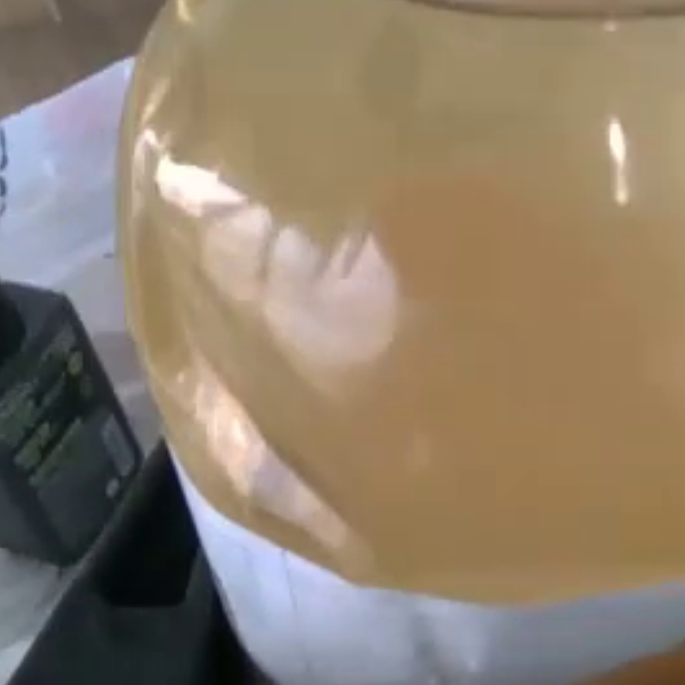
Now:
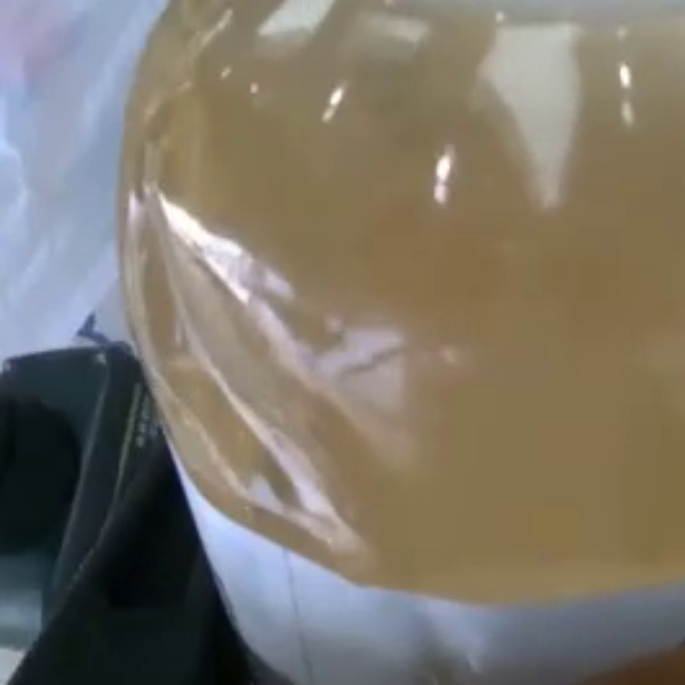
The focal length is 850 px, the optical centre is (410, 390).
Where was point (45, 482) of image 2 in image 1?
[5, 350]
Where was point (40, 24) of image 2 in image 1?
[101, 114]
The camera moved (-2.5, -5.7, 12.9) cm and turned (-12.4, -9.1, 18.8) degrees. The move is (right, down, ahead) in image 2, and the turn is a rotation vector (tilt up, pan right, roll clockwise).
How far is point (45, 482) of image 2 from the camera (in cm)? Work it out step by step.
In image 1: (5, 350)
Lens distortion: small
Without the rotation = (5, 350) rotated by (12.4, 9.1, -18.8) degrees = (132, 280)
Shift in y = 280 - 482 = -202 px
Pixels from centre = 280 - 390 = -110 px
Depth = (focal length * move down - pixels from centre * move ahead) / shift = (850 * (-5.7) - (-110) * 12.9) / (-202) = (-4845 - (-1419)) / (-202) = -3426 / (-202) = 17.0 cm
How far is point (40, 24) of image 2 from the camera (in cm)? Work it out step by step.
In image 1: (101, 114)
Lens distortion: small
Without the rotation = (101, 114) rotated by (12.4, 9.1, -18.8) degrees = (122, 18)
Shift in x = 122 - 40 = 82 px
Pixels from centre = 122 - 410 = -288 px
Depth = (focal length * move right - pixels from centre * move ahead) / shift = (850 * (-2.5) - (-288) * 12.9) / 82 = (-2125 - (-3715.2)) / 82 = 1590.2 / 82 = 19.4 cm
